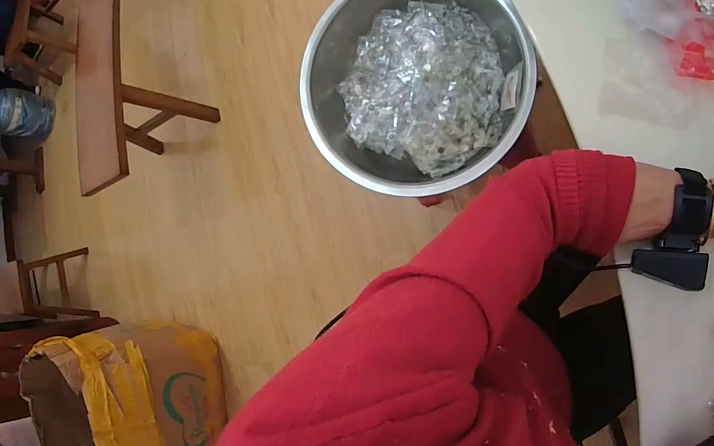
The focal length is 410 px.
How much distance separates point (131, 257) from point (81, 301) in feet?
1.772

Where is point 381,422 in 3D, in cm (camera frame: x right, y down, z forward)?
(1.2, 8.5, 16.0)

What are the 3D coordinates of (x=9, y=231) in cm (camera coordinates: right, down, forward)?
(-252.0, 17.2, 219.8)

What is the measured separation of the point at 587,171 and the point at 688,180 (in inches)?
3.46

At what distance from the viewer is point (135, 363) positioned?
106.9 centimetres

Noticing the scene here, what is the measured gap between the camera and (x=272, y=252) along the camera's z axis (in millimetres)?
1382

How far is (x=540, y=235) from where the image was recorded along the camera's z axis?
259 millimetres

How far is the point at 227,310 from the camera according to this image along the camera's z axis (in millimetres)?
1474

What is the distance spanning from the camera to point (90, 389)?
91.6 cm

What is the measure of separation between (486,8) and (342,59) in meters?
0.274

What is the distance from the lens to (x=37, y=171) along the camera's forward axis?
2.102 m

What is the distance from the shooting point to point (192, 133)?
4.975 ft

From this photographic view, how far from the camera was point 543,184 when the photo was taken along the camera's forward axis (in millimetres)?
269

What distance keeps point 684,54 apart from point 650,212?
144 millimetres

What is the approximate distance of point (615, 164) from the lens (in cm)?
25.6

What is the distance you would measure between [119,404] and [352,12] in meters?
1.187

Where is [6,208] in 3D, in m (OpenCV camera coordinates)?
(-2.535, -0.002, 2.176)
